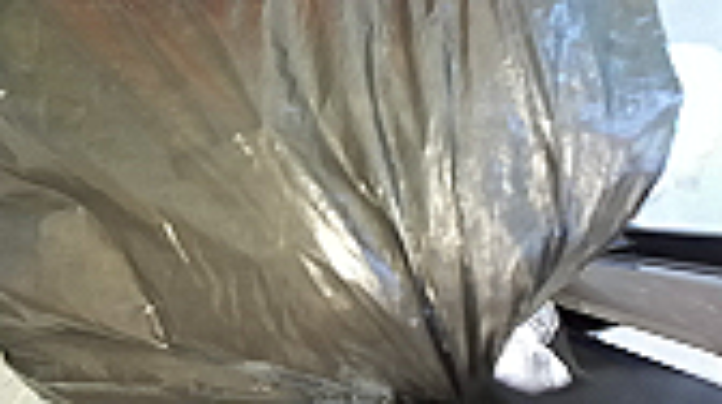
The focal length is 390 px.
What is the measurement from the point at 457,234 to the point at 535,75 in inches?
2.39

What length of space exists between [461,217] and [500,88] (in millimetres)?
45

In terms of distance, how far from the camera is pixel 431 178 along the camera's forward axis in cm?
12.4

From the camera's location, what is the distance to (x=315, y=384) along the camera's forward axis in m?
0.14

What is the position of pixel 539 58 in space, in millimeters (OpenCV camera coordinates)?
(60, -49, 132)

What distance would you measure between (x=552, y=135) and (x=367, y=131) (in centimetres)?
6.3

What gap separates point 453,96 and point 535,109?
0.095 feet

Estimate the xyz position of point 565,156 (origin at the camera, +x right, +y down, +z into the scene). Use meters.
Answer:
(0.070, -0.016, 0.133)

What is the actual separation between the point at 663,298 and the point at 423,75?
0.20 meters

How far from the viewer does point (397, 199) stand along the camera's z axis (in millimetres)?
124

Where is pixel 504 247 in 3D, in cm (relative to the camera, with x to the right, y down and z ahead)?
(4.7, 1.5, 12.6)

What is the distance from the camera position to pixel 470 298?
12.4 centimetres

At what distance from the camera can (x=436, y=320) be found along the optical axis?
12.3 centimetres

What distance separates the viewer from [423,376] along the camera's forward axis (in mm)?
124

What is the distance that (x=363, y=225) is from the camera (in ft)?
0.40

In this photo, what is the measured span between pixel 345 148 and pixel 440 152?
0.03 metres

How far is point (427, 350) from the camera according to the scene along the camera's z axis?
0.12m

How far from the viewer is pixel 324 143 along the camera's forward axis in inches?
4.94
